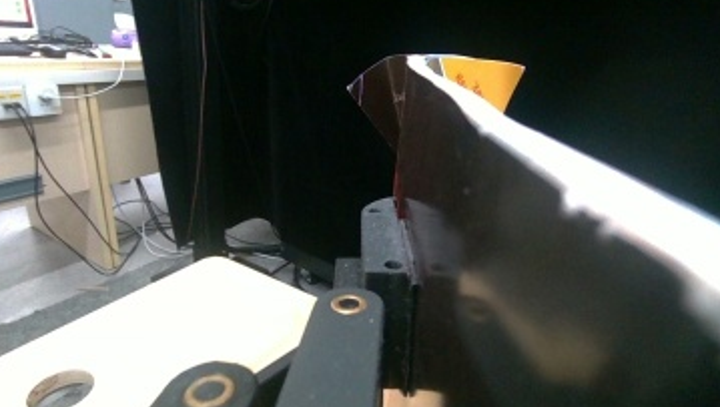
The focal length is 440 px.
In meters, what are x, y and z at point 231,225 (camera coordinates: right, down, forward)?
(-0.475, 0.082, 1.613)

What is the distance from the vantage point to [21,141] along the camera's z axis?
1.25m

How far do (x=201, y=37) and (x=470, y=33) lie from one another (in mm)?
772

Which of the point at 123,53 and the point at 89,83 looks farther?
the point at 123,53

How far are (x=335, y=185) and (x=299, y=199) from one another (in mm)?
194

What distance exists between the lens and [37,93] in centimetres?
124.4

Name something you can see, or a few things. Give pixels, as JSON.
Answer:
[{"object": "glossy pages", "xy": [560, 301]}]

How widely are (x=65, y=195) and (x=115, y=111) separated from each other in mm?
319

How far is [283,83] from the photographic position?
4.724ft

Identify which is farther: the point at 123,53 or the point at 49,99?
the point at 123,53

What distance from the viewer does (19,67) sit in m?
1.22

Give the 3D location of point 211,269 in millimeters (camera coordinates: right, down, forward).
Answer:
(-198, 88, 579)

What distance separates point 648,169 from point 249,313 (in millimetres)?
823

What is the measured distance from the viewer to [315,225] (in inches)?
61.02

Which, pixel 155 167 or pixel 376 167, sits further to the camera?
pixel 155 167

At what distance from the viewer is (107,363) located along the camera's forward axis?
0.41 meters

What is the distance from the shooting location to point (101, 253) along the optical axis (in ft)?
5.22

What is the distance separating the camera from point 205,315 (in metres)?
0.49
